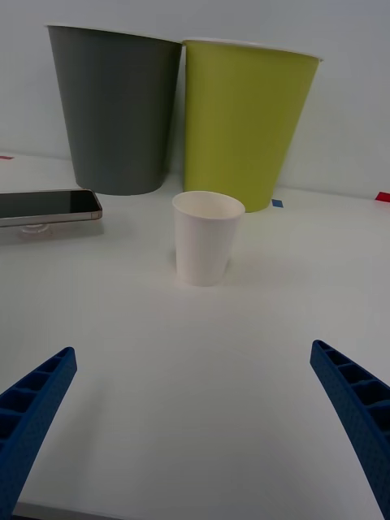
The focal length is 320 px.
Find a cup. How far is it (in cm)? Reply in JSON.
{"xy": [206, 237], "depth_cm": 29.5}
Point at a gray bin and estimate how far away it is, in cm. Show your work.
Pixel: (118, 113)
Edge pixels: (63, 107), (171, 120)
Size in the image = √((171 − 63)² + (120 − 107)²) = 109 px
Actual size ≈ 16.9 cm
Distance = focal length × actual size / size in the image = 320 × 16.9 / 109 = 49.6 cm
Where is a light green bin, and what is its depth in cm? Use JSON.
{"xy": [244, 122], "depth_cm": 44.1}
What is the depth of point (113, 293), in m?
0.31
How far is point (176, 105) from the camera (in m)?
0.58
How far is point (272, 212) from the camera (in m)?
0.54
